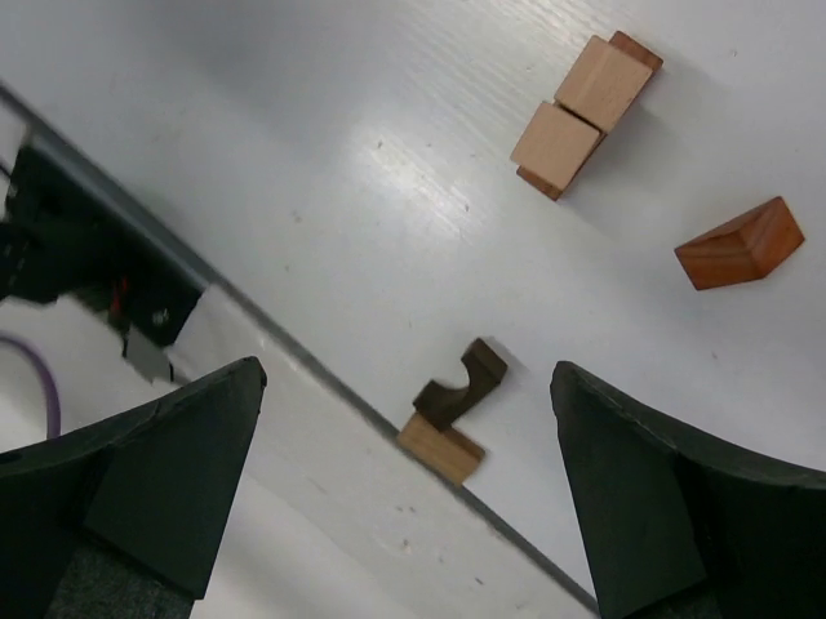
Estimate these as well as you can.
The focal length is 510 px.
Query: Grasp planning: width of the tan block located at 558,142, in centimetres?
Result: 3.0cm
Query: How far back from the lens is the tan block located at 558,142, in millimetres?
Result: 230mm
